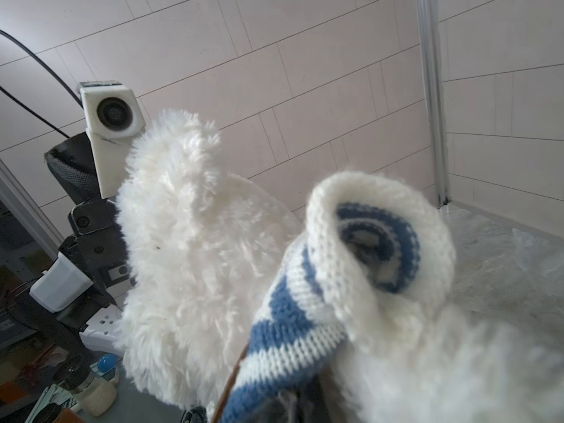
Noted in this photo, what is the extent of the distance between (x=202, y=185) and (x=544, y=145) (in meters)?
0.72

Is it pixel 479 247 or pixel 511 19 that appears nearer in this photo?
pixel 511 19

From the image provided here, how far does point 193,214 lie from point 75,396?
0.73 m

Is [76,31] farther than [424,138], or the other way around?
[424,138]

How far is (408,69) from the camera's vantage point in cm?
71.4

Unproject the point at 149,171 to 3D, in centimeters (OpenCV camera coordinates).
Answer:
(-6.0, -1.7, 12.2)

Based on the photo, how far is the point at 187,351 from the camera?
0.12 meters

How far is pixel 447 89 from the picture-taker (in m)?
0.70

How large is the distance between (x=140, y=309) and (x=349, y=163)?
0.70m

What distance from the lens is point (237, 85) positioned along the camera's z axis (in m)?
0.64

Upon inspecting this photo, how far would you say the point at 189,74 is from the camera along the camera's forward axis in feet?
2.02

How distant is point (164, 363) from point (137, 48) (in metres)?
0.66

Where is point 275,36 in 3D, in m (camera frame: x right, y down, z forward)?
(-0.015, -0.382, 0.630)

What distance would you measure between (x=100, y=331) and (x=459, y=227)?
0.82 metres

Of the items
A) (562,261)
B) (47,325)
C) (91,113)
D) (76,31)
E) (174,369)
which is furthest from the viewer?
(76,31)

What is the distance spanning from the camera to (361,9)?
2.139 feet

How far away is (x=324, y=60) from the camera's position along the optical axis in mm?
666

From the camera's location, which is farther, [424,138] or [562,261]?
[424,138]

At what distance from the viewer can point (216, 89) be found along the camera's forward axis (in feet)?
2.07

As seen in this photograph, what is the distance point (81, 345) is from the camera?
1.421 ft

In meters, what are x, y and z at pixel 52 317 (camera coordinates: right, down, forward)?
(-0.355, 0.153, 0.412)

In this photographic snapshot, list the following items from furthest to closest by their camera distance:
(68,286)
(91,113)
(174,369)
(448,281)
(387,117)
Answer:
1. (387,117)
2. (68,286)
3. (91,113)
4. (174,369)
5. (448,281)

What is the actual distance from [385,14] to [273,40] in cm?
29.7
